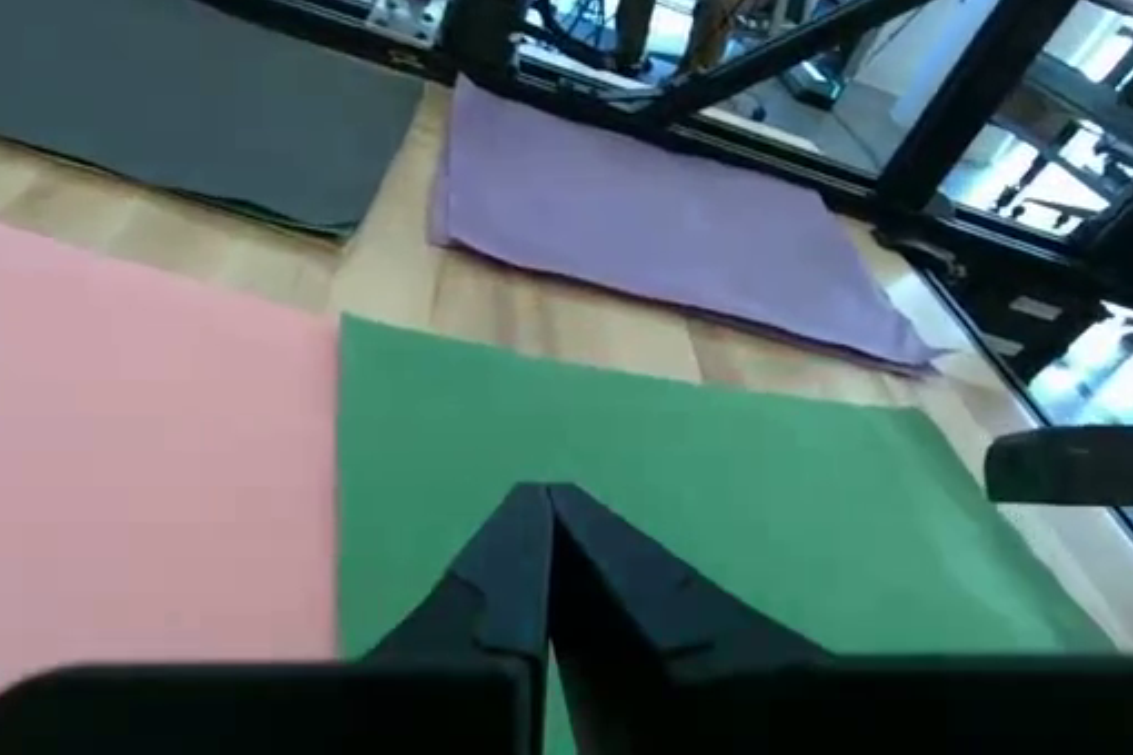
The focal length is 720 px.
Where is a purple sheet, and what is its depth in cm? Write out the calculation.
Pixel: (665, 212)
Edge pixels: (445, 159), (884, 290)
Apparent size = √((884 - 445)² + (290 - 159)²) = 458 px
True size ≈ 29.9 cm
Depth = focal length · true size / apparent size = 720 · 29.9 / 458 = 47.0 cm
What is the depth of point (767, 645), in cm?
6.1
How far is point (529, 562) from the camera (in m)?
0.078
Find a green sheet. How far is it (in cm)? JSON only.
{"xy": [707, 500], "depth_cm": 27.9}
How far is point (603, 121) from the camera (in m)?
0.540
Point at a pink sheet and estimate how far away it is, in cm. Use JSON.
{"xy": [18, 411], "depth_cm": 21.5}
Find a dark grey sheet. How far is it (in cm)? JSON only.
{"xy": [107, 89], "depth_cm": 36.9}
